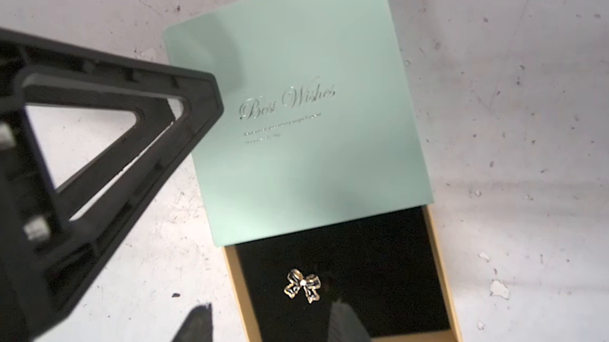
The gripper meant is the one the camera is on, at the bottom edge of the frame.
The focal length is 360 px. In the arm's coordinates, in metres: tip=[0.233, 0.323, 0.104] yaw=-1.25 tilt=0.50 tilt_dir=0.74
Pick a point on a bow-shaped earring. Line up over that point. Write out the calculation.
Bow-shaped earring: pixel (309, 282)
Going straight down, the gripper lands at: (312, 231)
Error right in the picture ≈ -0.002 m
Error up in the picture ≈ -0.025 m
Picture right, in the arm's axes = (cos(yaw), sin(yaw)) = (cos(-1.25), sin(-1.25)) = (0.315, -0.949)
Picture up, in the arm's axes = (-sin(yaw), cos(yaw)) = (0.949, 0.315)
Move = error right × picture right + error up × picture up = -0.002 × (0.315, -0.949) + (-0.025) × (0.949, 0.315) = (-0.024, -0.006) m
New position = tip + move = (0.233, 0.323) + (-0.024, -0.006) = (0.209, 0.317) m
Distance to move = √((-0.024)² + (-0.006)²) = 0.025 m
Lined up before the move (within 0.02 m)? 0.025 ≥ 0.02, so no
